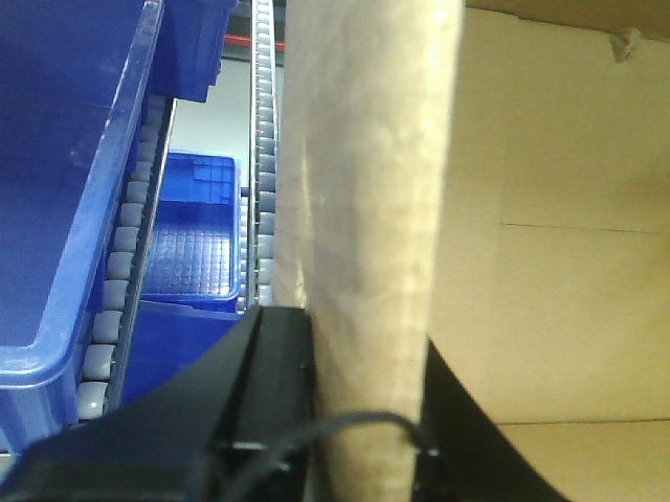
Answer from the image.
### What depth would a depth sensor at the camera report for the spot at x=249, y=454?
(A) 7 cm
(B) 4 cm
(A) 7 cm

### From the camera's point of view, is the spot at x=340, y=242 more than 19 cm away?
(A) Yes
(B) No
(B) No

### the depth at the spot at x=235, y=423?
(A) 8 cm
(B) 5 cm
(A) 8 cm

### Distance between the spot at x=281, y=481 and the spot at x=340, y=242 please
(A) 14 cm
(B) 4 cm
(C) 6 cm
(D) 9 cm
(B) 4 cm

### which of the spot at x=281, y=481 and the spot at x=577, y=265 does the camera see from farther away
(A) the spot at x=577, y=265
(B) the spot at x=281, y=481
(A) the spot at x=577, y=265

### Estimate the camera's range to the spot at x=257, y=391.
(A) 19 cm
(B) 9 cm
(B) 9 cm

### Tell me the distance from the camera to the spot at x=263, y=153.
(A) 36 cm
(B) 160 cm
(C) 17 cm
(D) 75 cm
(D) 75 cm

